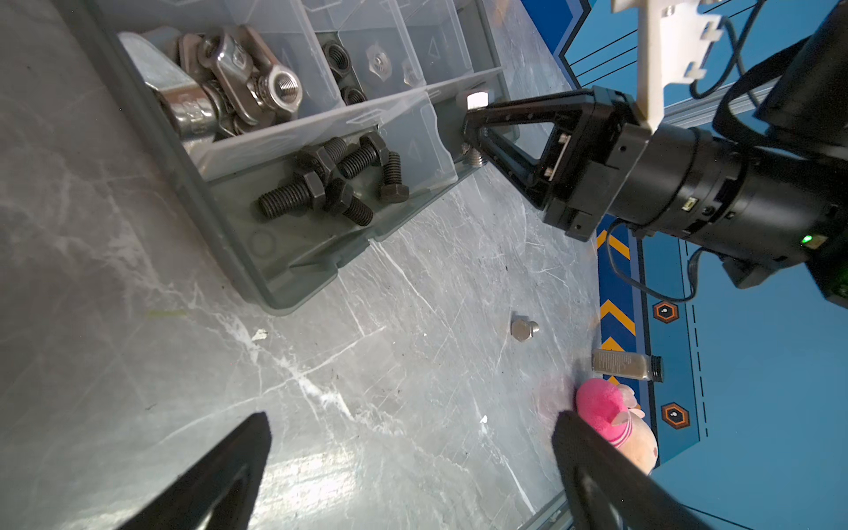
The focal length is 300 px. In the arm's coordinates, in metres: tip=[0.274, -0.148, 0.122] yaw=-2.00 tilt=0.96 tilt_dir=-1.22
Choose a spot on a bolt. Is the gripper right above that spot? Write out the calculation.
Bolt: at (393, 190)
Going straight down, the gripper lands at: (272, 376)
Gap right in the picture: about 0.070 m
Gap up in the picture: about 0.117 m
Picture right, in the arm's axes = (cos(yaw), sin(yaw)) = (cos(-2.00), sin(-2.00)) = (-0.416, -0.909)
Picture up, in the arm's axes = (-sin(yaw), cos(yaw)) = (0.909, -0.416)
Move = gap right * picture right + gap up * picture up = 0.070 * (-0.416, -0.909) + 0.117 * (0.909, -0.416) = (0.077, -0.112) m
Goal = tip + move = (0.274, -0.148) + (0.077, -0.112) = (0.351, -0.260) m
Distance to move = sqrt(0.077^2 + (-0.112)^2) = 0.136 m
Lined up (within 0.02 m)? 0.136 >= 0.02, so no
